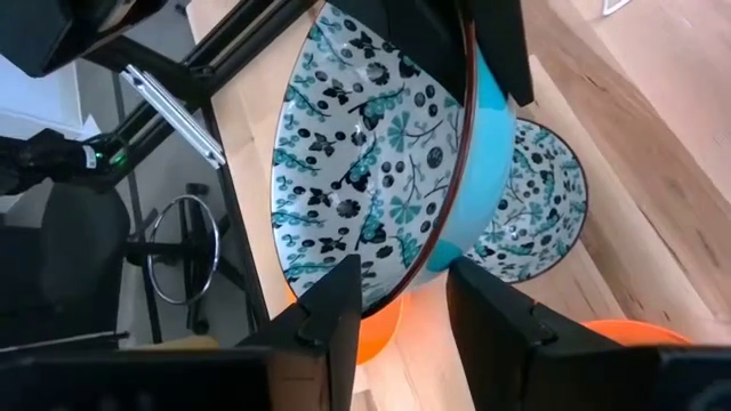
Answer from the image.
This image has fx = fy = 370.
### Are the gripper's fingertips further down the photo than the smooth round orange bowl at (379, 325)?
No.

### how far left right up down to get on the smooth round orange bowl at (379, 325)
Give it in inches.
That's 0.1 inches left and 6.5 inches down.

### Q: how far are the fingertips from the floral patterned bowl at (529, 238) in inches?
approx 8.1 inches

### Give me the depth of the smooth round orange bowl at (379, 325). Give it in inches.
13.3 inches from the camera.

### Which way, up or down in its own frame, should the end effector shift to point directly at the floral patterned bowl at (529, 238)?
The gripper should go down.

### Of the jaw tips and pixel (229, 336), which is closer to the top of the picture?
The jaw tips are closer to the top edge than pixel (229, 336).

